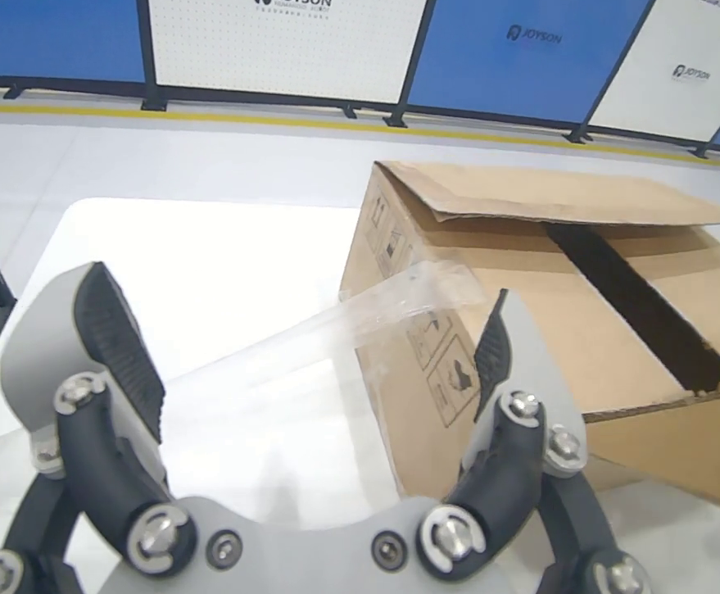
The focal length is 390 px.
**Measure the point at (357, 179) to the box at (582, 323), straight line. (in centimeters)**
Close to 182.4 centimeters.

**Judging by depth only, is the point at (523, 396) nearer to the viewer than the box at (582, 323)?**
yes

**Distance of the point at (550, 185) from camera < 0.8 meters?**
yes

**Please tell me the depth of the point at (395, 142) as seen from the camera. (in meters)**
The point at (395, 142) sits about 2.367 meters away.

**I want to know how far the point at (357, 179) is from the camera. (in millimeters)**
I'd estimate 1963 millimeters.

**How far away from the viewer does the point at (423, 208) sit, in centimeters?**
Close to 29.4 centimeters.

